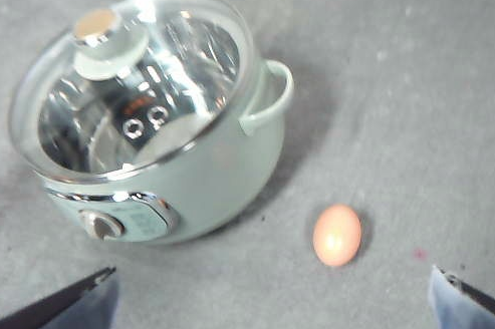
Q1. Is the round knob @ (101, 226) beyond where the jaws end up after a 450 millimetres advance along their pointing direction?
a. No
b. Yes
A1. a

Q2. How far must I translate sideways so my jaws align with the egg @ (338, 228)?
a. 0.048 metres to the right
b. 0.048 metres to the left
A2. a

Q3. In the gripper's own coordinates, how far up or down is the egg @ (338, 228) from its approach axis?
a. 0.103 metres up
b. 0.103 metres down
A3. b

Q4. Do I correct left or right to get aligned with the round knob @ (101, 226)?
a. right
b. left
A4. b

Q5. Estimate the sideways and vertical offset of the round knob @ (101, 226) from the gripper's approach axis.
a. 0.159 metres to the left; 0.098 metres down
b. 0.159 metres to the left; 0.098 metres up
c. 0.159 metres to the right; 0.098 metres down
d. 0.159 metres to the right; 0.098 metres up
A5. a

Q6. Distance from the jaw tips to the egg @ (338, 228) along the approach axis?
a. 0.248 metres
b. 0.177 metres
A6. a

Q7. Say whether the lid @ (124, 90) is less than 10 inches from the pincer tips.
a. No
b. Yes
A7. a

